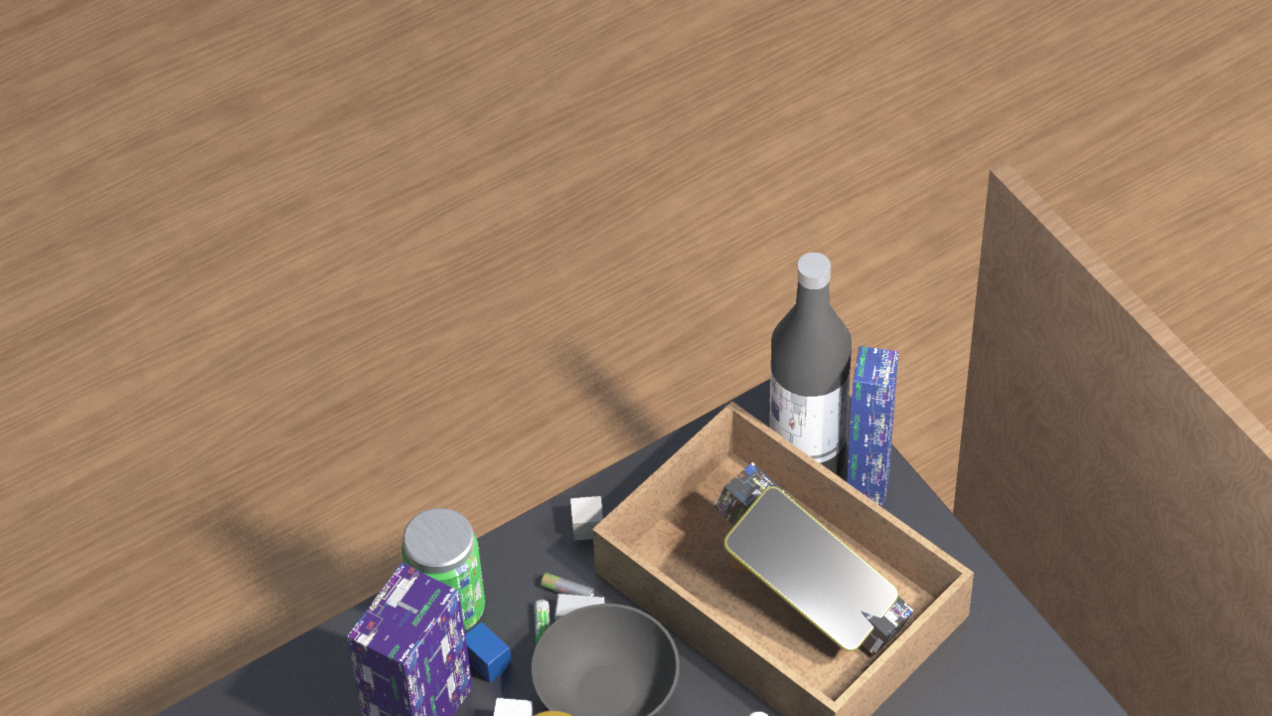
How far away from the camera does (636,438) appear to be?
407.1 cm

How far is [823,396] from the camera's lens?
2764mm

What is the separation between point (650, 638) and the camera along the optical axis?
274.8 cm

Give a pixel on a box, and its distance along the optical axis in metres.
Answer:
[872,422], 2.759 metres

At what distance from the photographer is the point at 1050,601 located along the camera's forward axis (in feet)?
10.869

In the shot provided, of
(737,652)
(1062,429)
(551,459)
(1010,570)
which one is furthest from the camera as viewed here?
(551,459)

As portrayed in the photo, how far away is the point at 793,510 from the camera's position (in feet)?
8.957

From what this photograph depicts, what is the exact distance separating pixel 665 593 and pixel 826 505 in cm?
19.8

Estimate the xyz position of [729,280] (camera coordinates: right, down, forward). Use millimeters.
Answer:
(136, -112, 4235)

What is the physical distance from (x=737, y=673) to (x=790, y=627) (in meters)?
0.076

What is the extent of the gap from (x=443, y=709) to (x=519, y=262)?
64.11 inches

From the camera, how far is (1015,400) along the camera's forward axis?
314.9cm

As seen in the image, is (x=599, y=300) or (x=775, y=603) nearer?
(x=775, y=603)

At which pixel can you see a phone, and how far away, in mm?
(810, 568), 2721 mm

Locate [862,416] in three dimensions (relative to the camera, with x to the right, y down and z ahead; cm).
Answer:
(21.3, 5.5, 275.5)

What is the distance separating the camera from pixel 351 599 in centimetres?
392.3

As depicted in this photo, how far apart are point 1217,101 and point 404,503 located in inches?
54.83

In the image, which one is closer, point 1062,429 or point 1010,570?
point 1062,429

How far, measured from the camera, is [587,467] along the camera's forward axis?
4042 mm
